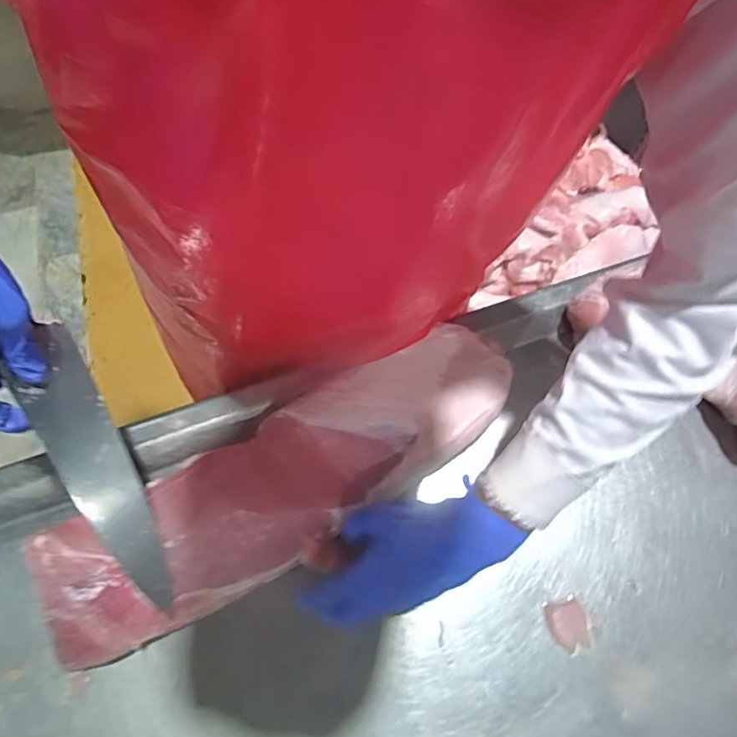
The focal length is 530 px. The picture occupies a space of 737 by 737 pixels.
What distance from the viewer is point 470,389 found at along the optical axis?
19.53 inches

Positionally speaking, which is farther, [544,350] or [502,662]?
[544,350]

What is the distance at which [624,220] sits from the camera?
844 mm

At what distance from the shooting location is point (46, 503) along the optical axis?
51.9 cm

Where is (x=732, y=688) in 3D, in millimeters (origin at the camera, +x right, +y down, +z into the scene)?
(339, 298, 464)

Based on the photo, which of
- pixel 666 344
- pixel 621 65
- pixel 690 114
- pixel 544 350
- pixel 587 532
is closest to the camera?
pixel 621 65

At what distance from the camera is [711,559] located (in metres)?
0.512

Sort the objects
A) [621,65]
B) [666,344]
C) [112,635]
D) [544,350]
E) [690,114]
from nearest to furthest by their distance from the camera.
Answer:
[621,65]
[690,114]
[666,344]
[112,635]
[544,350]

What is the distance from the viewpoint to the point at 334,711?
0.459m

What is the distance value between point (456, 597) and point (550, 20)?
0.462m

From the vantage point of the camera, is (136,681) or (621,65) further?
(136,681)

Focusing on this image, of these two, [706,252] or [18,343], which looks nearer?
[706,252]

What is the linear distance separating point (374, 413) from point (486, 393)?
4.28 inches

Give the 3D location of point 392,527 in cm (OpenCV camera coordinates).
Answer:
(2.1, 13.0, 42.9)

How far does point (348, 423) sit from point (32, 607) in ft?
1.088

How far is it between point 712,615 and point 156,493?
0.535 m

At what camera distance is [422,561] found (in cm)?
41.8

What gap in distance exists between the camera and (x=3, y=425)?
37.3 centimetres

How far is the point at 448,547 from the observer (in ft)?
1.346

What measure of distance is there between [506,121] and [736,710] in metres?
0.550

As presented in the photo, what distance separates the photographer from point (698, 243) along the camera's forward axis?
0.287 meters

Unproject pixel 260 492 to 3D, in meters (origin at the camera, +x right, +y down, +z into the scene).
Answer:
(-0.092, 0.109, 0.467)

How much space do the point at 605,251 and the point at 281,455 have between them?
598mm
